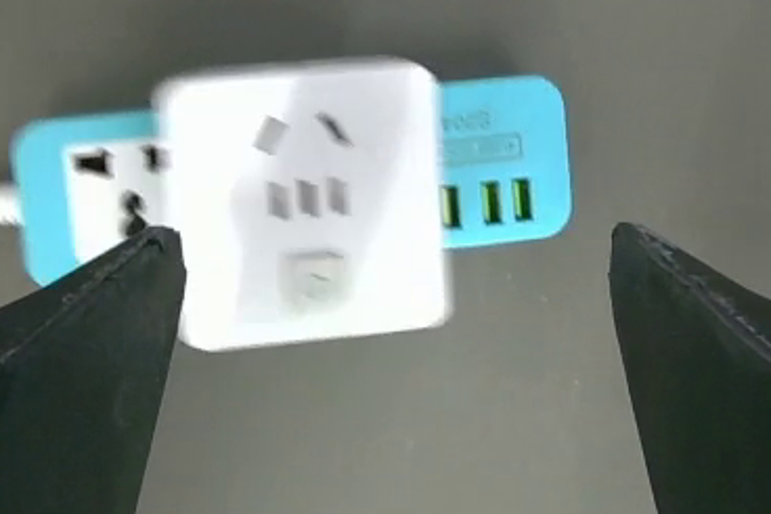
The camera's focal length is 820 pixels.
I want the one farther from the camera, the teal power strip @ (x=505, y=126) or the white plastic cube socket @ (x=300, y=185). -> The teal power strip.
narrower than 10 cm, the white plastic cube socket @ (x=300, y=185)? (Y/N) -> Y.
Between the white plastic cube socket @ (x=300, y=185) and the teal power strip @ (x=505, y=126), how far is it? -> ~8.5 cm.
